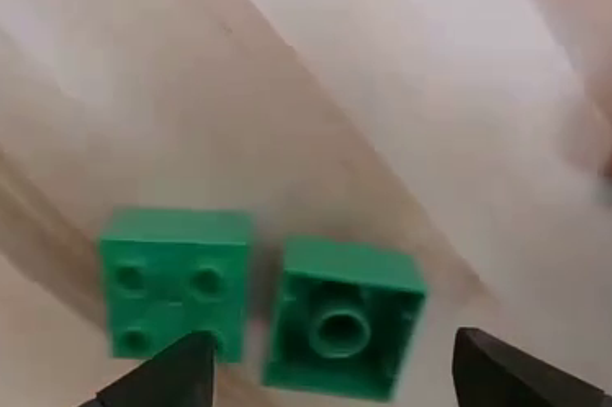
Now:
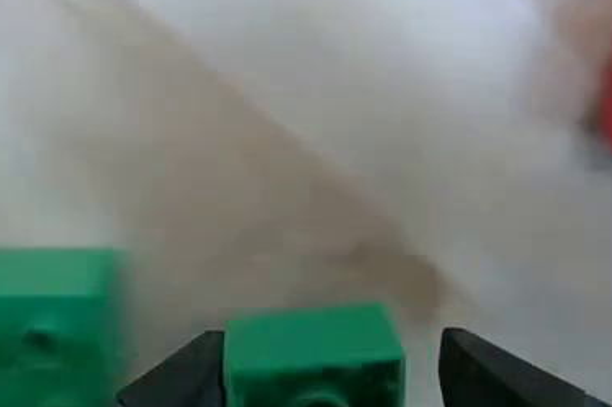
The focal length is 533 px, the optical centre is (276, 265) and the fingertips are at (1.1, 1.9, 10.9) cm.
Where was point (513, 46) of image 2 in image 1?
[553, 100]
